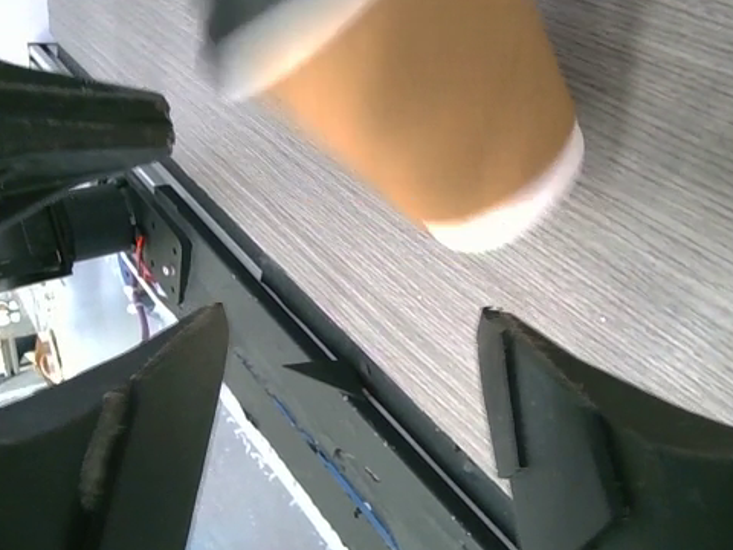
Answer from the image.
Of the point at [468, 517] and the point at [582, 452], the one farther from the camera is the point at [468, 517].
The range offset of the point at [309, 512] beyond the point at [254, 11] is 305 millimeters.
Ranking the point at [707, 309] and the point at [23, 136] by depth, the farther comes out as the point at [707, 309].
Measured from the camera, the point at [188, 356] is 115 millimeters away.
